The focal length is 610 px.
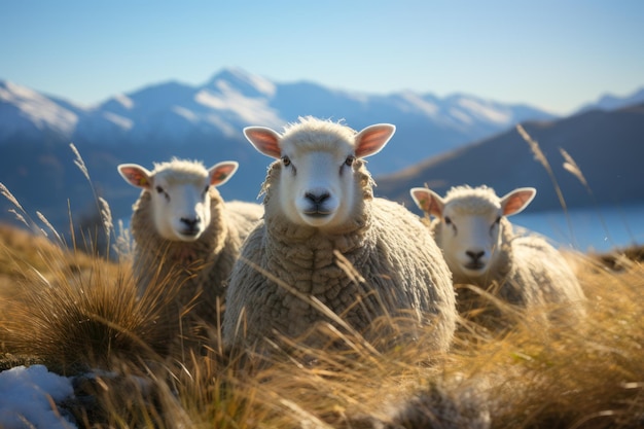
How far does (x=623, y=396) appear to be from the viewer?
259 centimetres

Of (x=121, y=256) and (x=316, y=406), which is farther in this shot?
(x=121, y=256)

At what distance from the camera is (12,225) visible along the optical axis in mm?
16609

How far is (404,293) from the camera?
4.07 meters

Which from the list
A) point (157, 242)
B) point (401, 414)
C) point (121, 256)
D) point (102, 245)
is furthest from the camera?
point (102, 245)

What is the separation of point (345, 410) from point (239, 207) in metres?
4.97

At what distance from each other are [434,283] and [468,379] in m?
1.79

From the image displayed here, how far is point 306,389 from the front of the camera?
288cm

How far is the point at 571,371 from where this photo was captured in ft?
8.79

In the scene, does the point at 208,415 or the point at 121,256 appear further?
the point at 121,256

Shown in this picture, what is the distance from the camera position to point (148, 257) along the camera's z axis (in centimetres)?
620

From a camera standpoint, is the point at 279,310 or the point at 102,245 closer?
the point at 279,310

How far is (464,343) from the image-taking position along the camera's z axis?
3436 mm

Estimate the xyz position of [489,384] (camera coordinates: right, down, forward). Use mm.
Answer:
(767, 779, 2812)

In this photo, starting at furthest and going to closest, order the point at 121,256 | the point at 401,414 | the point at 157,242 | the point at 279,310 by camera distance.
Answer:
the point at 157,242
the point at 121,256
the point at 279,310
the point at 401,414

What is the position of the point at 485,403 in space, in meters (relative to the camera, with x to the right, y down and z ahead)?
(0.71, 0.83, 2.68)

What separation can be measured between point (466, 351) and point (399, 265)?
0.91m

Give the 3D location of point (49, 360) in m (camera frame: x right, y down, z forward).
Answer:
(-1.70, 0.91, 3.83)

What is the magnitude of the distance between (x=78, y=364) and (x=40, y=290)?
73 centimetres

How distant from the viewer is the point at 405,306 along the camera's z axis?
4.00m

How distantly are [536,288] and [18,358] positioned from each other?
4.53 metres

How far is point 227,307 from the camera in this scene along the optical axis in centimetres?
441

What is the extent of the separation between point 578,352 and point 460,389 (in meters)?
0.54
